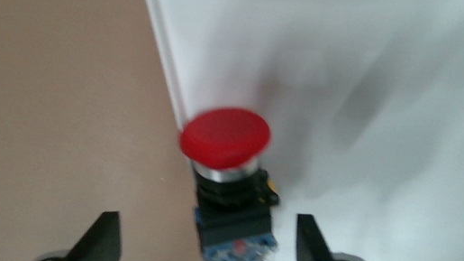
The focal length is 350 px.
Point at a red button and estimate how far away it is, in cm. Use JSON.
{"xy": [222, 138], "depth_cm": 24.0}
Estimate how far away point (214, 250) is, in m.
0.259
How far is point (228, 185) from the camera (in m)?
0.243
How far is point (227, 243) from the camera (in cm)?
25.5
